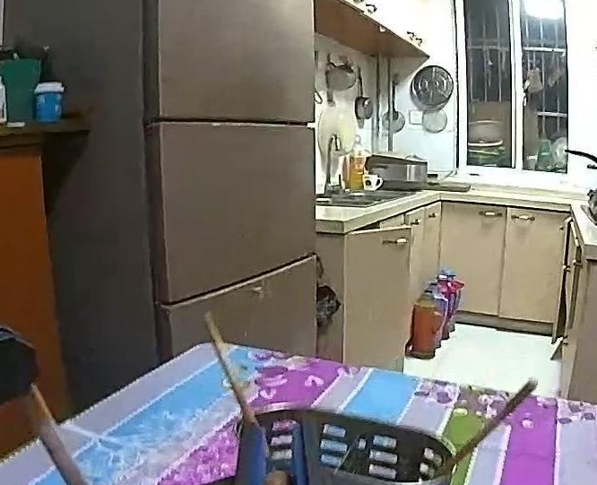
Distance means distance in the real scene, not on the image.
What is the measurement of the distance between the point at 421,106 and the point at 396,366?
1.945 metres

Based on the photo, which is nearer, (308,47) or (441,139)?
(308,47)

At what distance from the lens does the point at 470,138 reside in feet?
11.662

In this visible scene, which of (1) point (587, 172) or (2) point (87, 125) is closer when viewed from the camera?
(2) point (87, 125)

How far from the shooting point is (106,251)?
3.566 feet

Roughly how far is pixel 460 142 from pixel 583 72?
38.51 inches

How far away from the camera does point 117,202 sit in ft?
3.445

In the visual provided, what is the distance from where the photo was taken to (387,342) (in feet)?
7.126

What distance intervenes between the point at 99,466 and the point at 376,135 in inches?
127.58

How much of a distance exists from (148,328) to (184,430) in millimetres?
476

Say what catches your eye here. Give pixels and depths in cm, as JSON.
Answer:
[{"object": "blue perforated utensil holder", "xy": [385, 461], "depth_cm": 37.2}, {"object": "refrigerator", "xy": [223, 93], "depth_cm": 110.0}]

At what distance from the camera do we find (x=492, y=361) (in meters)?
2.637

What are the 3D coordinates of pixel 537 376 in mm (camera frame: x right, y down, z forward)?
(1162, 621, 2426)

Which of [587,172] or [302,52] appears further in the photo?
[587,172]

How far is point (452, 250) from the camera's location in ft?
10.394

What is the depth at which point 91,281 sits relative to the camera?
1121mm

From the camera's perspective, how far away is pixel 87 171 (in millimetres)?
1090

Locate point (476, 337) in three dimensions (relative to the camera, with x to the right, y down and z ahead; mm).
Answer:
(1014, 521, 2980)
